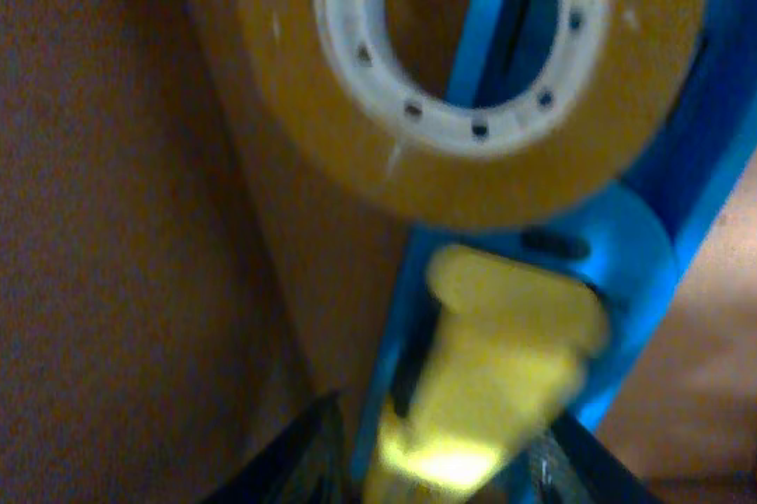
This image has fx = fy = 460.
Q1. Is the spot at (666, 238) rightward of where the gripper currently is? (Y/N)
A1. Y

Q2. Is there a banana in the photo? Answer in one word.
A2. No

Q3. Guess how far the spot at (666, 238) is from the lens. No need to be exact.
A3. 79 mm

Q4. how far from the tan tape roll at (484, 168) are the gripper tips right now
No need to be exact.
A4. 55 mm

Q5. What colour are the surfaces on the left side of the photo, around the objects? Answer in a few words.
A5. Plain brown surfaces

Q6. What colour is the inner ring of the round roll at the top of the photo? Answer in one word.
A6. White

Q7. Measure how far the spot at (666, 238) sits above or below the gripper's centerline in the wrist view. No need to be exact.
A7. 40 mm up

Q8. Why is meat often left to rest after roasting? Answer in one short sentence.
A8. Resting helps the meat keep its juices when it is cut.

